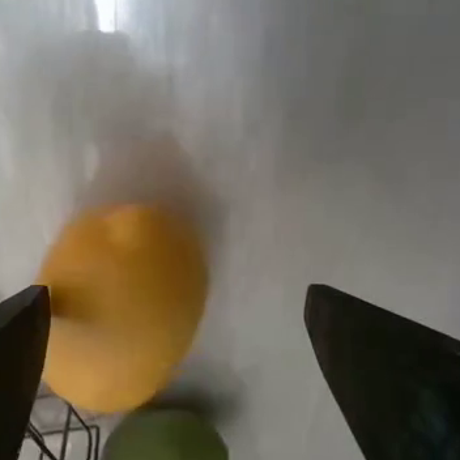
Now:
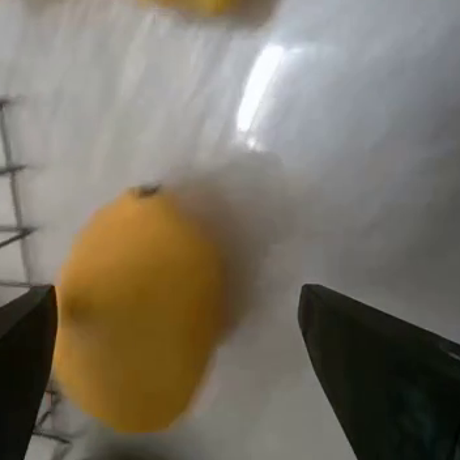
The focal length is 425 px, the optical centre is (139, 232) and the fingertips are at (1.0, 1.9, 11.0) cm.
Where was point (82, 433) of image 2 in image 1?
[104, 413]
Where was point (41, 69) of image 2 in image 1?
out of view
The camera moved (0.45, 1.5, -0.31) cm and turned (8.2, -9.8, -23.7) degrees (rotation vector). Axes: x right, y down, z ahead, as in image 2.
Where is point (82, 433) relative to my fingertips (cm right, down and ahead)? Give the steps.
Same point in image 1: (104, 413)
Lens distortion: small
Corrected for the turn = (104, 413) rotated by (-8.2, 9.8, 23.7) degrees = (88, 468)
Shift in y = 468 - 433 = 35 px
Pixels from centre = 468 - 232 = 236 px
Depth = (focal length * move down - pixels from centre * move ahead) / shift = (425 * 1.5 - 236 * (-0.31)) / 35 = (637.5 - (-73.16)) / 35 = 710.66 / 35 = 20.3 cm
Right of the camera = (x - centre x) * depth / focal length = (82 - 139) * 20.3 / 425 = -2.7 cm
Down from the camera = (y - centre y) * depth / focal length = (433 - 232) * 20.3 / 425 = 9.6 cm
Offset = (right, down, depth) - fingertips = (-2.7, 9.6, 20.3) - (1.0, 1.9, 11.0) = (-3.7, 7.7, 9.3) cm
Between the fingers? no
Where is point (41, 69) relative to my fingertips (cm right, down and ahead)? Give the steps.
Same point in image 1: out of view, so can't triangulate
Estimated depth ~ 15.8 cm
Right of the camera = (x - centre x) * depth / focal length = (41 - 139) * 15.8 / 425 = -3.6 cm
Down from the camera = (y - centre y) * depth / focal length = (69 - 232) * 15.8 / 425 = -6.1 cm
Offset = (right, down, depth) - fingertips = (-3.6, -6.1, 15.8) - (1.0, 1.9, 11.0) = (-4.6, -8.0, 4.8) cm
Between the fingers? no
